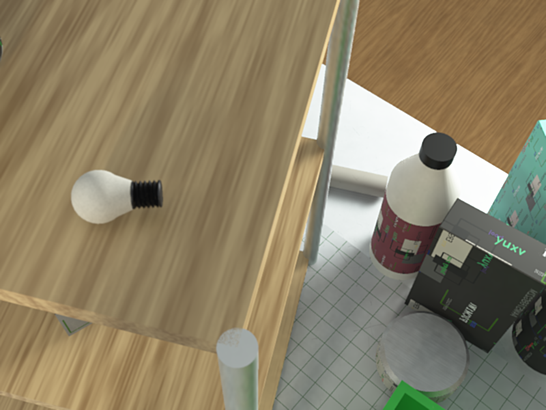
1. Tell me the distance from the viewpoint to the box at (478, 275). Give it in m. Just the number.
0.593
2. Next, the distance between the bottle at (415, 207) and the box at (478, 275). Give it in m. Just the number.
0.079
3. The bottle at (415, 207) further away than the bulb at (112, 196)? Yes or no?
Yes.
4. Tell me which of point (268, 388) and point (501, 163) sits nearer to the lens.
point (268, 388)
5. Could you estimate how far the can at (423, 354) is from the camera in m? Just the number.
0.648
